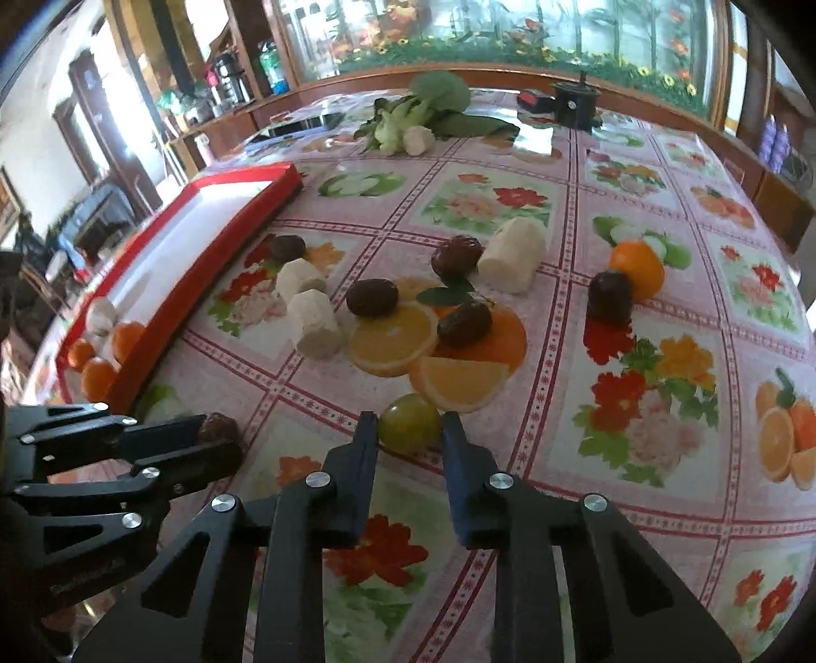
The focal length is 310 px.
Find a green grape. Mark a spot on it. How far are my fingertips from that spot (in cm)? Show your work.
Where the fingertips would meet: at (407, 426), depth ≈ 12.9 cm
Green grape: at (410, 418), depth ≈ 11.3 cm
Forward = object depth − fingertip depth = 11.3 − 12.9 = -1.6 cm
Right of the fingertips ≈ 0.1 cm
Down from the fingertips ≈ -0.8 cm
Straight-line distance = √(forward² + right² + down²) = √((-1.6)² + 0.1² + (-0.8)²) = 1.8 cm
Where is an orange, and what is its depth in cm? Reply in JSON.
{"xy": [637, 268], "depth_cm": 12.9}
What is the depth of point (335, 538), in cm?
6.4
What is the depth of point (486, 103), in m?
0.37
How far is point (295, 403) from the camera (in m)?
0.14
